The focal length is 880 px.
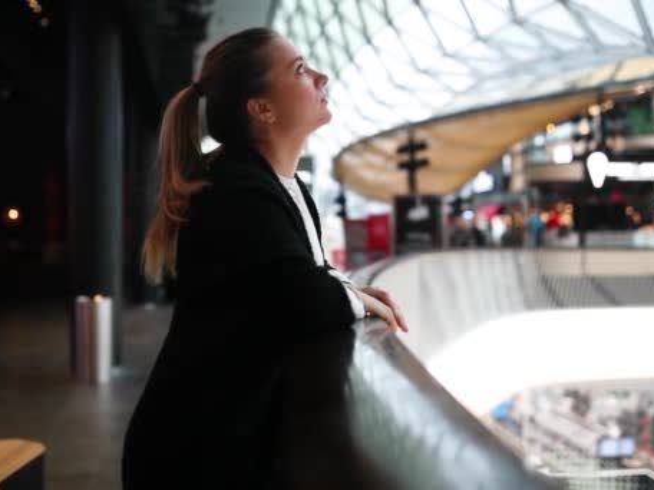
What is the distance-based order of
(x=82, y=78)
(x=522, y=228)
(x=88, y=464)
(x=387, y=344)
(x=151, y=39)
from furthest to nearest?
(x=522, y=228), (x=151, y=39), (x=82, y=78), (x=88, y=464), (x=387, y=344)

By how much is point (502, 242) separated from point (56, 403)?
37.1m

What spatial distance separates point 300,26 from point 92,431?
3213 centimetres

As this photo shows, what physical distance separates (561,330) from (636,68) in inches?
771

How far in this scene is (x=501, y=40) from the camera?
3649cm

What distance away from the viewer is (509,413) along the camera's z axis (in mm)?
42759

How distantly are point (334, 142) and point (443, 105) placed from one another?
735 inches

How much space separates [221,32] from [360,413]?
19.7m

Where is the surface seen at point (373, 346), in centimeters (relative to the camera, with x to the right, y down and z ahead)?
(11, 24, 209)

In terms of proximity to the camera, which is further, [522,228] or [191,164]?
[522,228]

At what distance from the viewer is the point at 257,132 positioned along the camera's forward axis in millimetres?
2475

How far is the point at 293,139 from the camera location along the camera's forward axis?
8.37 feet

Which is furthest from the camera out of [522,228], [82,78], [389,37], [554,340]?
[522,228]

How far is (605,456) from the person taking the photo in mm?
44443

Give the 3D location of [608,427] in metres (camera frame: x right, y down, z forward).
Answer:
(13.63, 8.84, 42.94)

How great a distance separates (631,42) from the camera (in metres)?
31.3

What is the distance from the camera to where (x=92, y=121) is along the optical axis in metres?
14.0

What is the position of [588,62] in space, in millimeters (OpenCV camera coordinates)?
(10603, -7409, 35967)

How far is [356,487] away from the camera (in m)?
1.20

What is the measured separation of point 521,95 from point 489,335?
83.3ft

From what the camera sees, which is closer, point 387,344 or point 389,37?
point 387,344

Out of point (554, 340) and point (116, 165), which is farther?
point (554, 340)

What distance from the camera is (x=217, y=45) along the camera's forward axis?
8.44 ft
